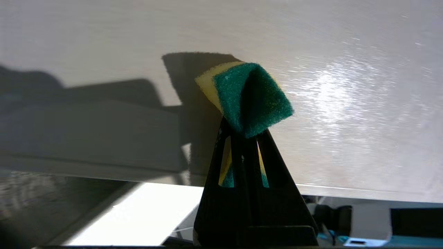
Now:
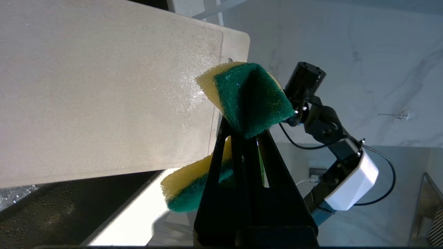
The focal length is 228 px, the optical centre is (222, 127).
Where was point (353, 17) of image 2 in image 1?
out of view
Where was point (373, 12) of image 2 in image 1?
out of view
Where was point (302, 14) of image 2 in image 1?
out of view
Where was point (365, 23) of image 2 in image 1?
out of view
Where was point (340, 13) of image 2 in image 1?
out of view
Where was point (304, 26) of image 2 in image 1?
out of view
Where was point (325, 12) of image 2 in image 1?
out of view
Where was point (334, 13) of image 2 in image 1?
out of view
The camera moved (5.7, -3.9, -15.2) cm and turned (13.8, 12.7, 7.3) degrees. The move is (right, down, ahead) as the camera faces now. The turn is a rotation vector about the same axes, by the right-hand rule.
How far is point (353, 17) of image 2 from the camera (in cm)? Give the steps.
In image 1: out of view, so can't triangulate
Estimated depth: about 56.7 cm
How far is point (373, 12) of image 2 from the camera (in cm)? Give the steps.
In image 1: out of view, so can't triangulate
Estimated depth: about 55.0 cm
